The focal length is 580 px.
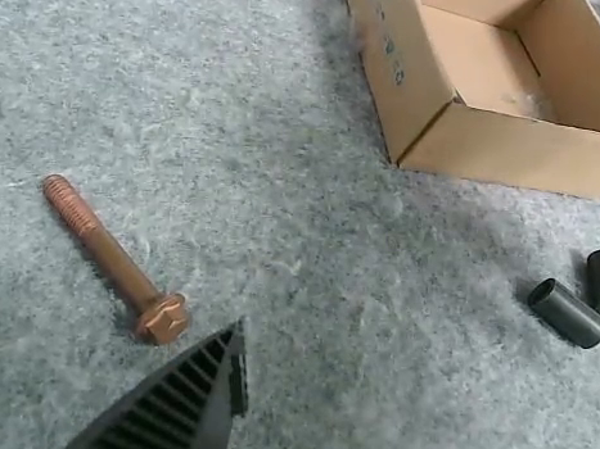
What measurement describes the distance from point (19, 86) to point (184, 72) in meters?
0.074

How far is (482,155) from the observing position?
302 mm

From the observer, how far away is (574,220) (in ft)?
1.114

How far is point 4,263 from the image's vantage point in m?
0.192

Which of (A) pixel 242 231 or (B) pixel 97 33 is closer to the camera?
(A) pixel 242 231

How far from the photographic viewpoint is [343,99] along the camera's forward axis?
31.4 cm

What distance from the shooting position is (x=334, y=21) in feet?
1.150

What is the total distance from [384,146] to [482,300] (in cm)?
9.3

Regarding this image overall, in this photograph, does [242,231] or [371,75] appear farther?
[371,75]

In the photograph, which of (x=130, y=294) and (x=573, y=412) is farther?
(x=573, y=412)

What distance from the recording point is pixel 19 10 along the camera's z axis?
0.257 m

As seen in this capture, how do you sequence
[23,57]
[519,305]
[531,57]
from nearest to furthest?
[23,57] → [519,305] → [531,57]

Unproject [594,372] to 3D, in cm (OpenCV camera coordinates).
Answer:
(14.0, 7.1, 27.8)

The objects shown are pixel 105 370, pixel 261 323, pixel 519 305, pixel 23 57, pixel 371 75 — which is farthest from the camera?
pixel 371 75

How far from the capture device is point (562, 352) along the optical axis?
0.277m

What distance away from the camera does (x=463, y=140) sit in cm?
28.7

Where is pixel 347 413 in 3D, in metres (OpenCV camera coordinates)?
(0.018, 0.070, 0.213)

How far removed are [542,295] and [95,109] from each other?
22.0cm

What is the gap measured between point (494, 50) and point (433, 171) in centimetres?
14.8

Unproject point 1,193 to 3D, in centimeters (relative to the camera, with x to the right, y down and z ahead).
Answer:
(-10.7, -1.1, 20.6)

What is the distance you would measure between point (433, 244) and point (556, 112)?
175 millimetres

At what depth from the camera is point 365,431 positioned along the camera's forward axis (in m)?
0.212

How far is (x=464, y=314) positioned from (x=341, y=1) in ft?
0.689
